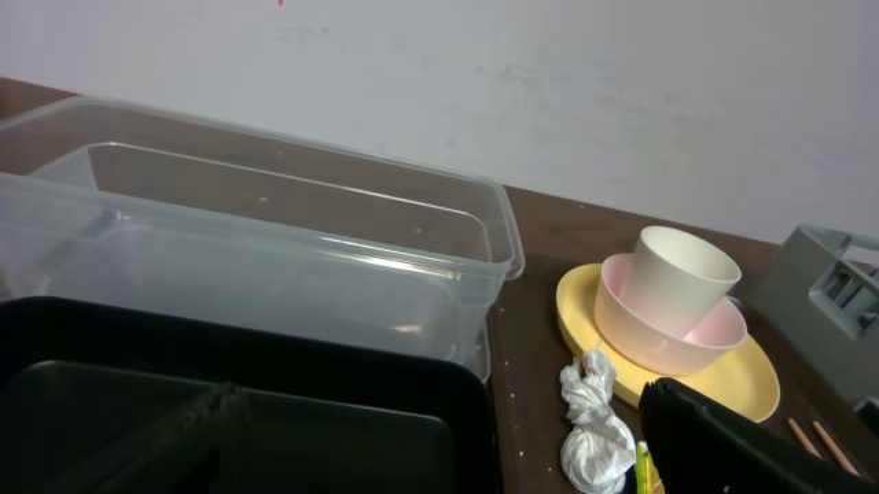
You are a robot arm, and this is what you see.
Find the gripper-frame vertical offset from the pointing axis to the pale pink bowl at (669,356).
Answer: Down: 149 mm.
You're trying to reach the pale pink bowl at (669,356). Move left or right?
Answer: Right.
